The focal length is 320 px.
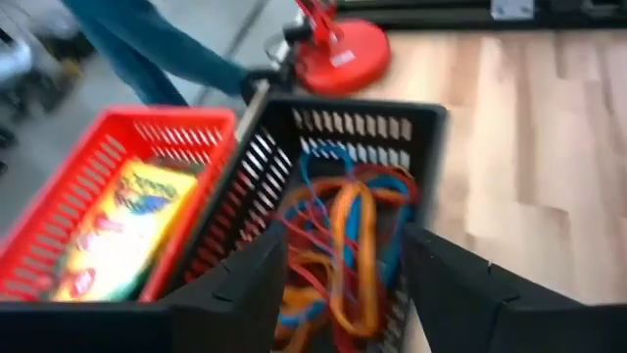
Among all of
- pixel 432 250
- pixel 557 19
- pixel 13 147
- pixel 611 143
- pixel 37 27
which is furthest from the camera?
pixel 37 27

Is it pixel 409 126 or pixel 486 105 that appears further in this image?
pixel 486 105

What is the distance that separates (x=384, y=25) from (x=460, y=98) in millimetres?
192

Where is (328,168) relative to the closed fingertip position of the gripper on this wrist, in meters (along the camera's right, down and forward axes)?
(-0.002, -0.027, 0.109)

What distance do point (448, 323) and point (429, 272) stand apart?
0.01 meters

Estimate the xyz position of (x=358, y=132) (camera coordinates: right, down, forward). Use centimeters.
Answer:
(2.5, -2.8, 19.1)

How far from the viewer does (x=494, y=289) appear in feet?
0.21

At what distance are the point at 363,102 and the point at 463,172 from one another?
22.1 centimetres

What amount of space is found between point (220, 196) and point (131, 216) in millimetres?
68

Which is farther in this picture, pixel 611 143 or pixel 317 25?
pixel 317 25

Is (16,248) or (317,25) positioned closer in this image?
(16,248)

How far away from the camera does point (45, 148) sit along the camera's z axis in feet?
6.66

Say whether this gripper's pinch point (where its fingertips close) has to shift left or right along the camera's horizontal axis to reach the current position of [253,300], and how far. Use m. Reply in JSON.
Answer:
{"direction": "left", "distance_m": 0.023}

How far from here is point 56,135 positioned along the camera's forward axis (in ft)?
6.81

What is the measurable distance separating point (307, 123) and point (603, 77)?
0.39m

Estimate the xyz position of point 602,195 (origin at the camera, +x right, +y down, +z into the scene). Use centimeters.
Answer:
(27.6, 1.5, 30.2)

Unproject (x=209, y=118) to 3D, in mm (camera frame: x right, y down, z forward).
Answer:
(-66, -38, 197)

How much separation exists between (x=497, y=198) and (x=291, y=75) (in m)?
0.32

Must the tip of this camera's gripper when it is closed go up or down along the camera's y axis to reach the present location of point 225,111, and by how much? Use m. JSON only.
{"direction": "up", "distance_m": 0.061}

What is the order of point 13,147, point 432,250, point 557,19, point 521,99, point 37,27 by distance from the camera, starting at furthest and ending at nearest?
point 37,27, point 13,147, point 557,19, point 521,99, point 432,250

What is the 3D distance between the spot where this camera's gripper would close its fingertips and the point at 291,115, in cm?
11.4

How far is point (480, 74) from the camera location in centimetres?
41.8

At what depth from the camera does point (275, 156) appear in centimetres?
20.3

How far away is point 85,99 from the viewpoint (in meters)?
2.23

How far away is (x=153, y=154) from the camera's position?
239 millimetres

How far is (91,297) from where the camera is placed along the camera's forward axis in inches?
6.65

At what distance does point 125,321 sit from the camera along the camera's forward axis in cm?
3.4
